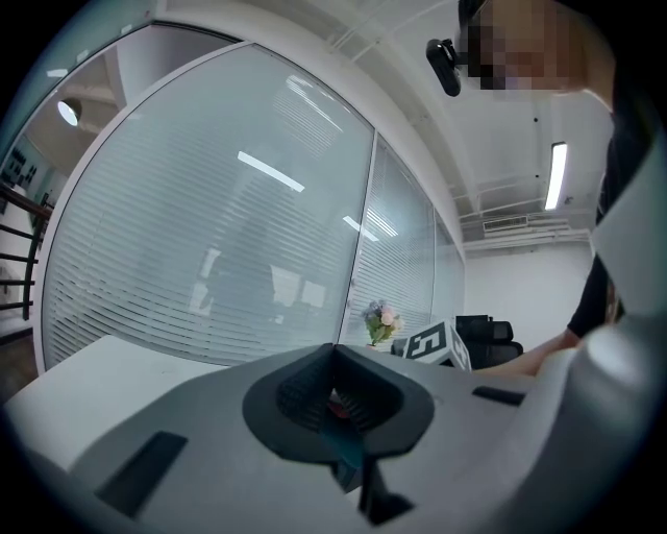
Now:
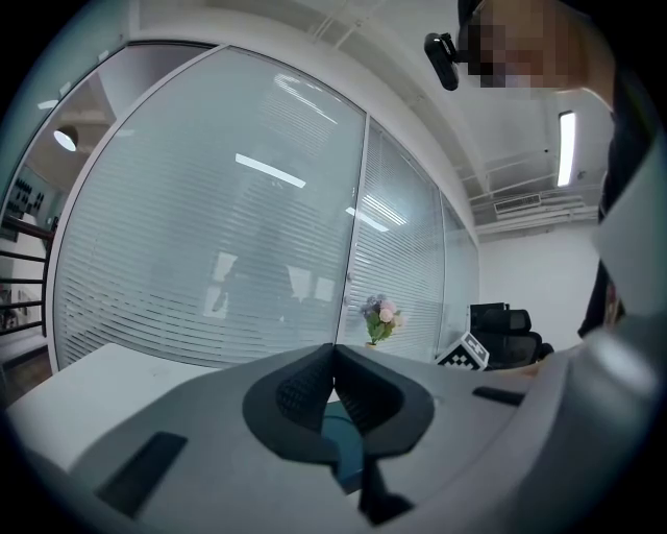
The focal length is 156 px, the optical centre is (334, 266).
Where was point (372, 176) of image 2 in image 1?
[375, 190]
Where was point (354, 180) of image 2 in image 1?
[361, 194]
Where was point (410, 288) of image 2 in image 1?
[402, 296]
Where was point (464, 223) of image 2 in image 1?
[453, 239]
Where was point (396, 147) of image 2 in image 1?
[398, 164]
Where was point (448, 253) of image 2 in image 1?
[437, 266]
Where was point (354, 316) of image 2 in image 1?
[354, 319]
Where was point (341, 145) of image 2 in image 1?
[351, 158]
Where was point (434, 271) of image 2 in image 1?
[423, 282]
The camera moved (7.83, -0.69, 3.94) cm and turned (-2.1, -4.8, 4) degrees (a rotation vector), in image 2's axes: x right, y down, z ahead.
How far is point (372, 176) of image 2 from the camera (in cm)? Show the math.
Match in image 1: (375, 190)
Lens distortion: too large to triangulate
Estimated depth ≈ 82.0 cm
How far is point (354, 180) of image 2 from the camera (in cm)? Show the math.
Match in image 1: (361, 194)
Lens distortion: too large to triangulate
Estimated depth ≈ 73.3 cm
